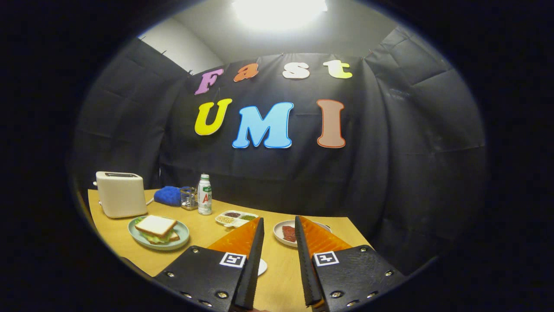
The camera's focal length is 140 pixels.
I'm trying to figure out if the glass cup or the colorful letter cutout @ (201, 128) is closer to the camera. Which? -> the glass cup
